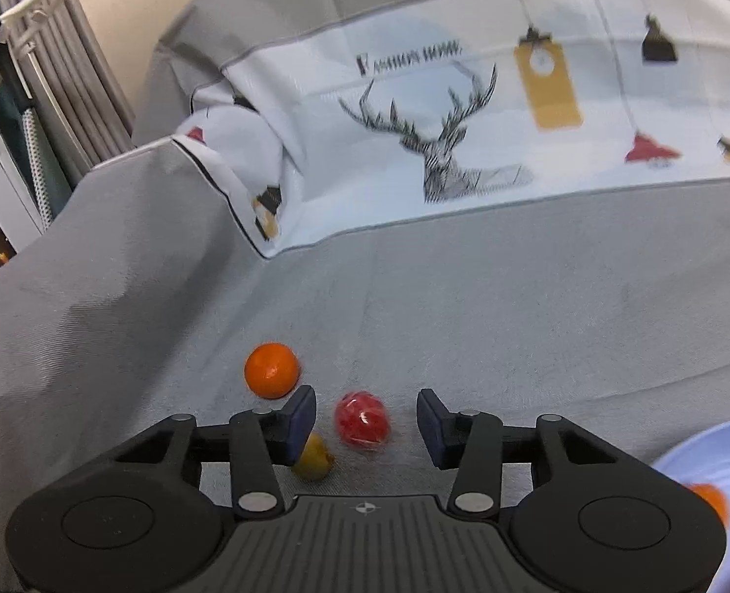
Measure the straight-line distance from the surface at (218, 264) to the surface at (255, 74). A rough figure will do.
26 centimeters

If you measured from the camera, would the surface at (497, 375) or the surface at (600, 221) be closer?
The surface at (497, 375)

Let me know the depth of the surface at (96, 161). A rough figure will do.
62 centimeters

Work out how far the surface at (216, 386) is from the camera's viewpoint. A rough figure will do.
27 centimeters

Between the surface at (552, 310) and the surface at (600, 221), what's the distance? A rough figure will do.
11 centimeters

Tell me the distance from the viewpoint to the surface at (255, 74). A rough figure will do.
40 centimeters

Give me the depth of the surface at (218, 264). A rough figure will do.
34 centimeters

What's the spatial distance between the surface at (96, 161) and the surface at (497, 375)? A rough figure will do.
88 centimeters

